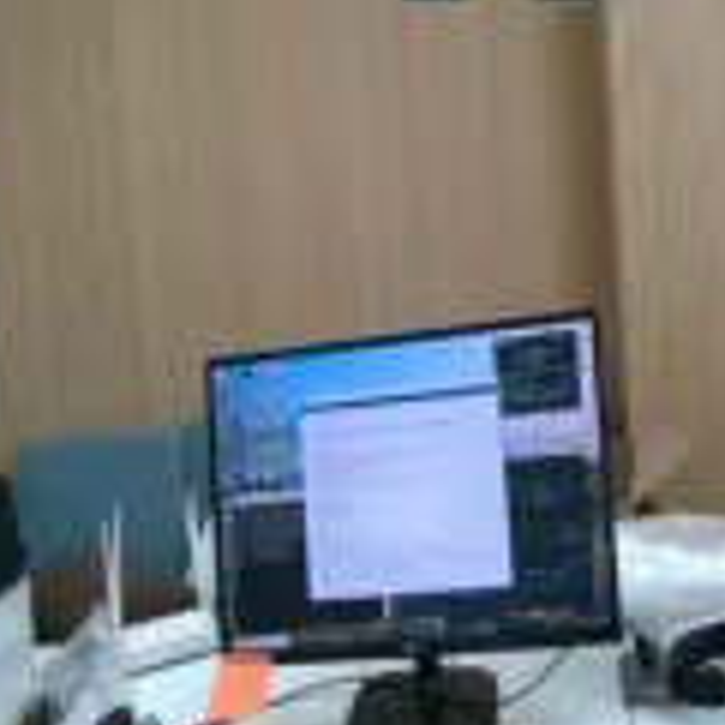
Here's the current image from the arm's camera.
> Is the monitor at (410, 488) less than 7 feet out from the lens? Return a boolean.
true
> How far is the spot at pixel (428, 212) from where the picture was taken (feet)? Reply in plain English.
It's about 9.3 feet away.
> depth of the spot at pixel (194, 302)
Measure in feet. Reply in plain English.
About 9.6 feet.
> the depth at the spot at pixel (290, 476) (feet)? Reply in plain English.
3.8 feet from the camera.
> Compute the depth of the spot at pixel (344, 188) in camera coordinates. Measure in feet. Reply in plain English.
It's 9.4 feet away.
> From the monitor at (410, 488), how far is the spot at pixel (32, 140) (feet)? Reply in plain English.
Roughly 7.7 feet in a straight line.
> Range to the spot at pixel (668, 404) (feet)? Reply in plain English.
8.5 feet or so.
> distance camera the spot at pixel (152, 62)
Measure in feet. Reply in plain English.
The depth is 9.5 feet.
